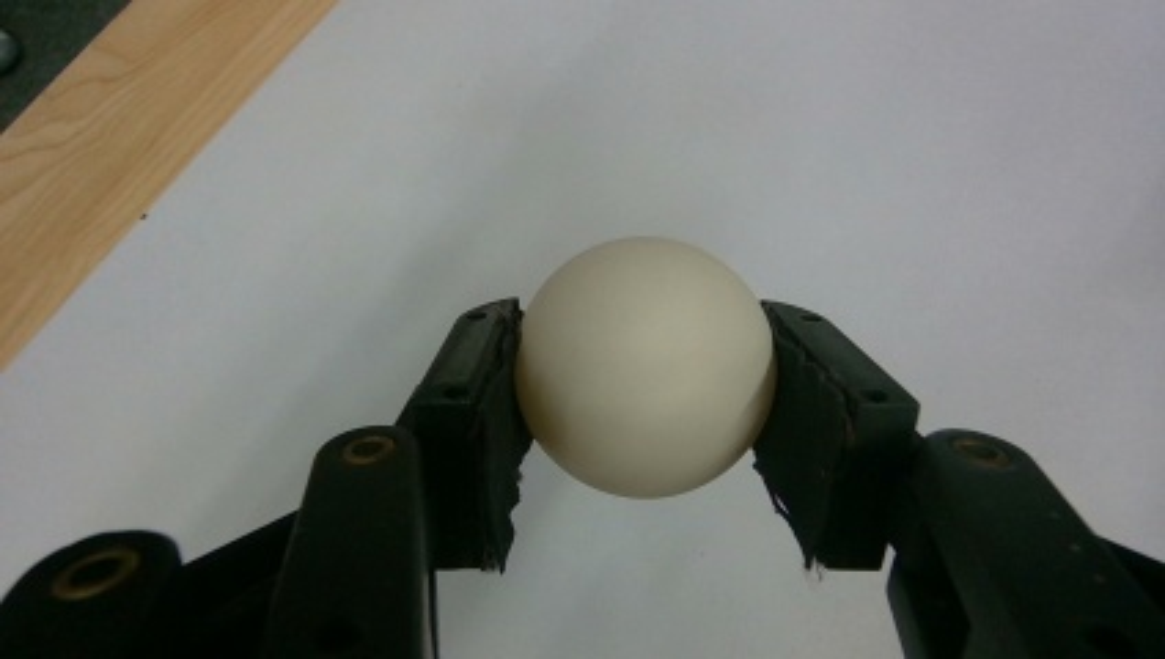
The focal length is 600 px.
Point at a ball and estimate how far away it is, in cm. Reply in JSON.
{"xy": [644, 374], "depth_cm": 8.2}
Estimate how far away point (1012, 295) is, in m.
0.21
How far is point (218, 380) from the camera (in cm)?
21.4
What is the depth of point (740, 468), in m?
0.20
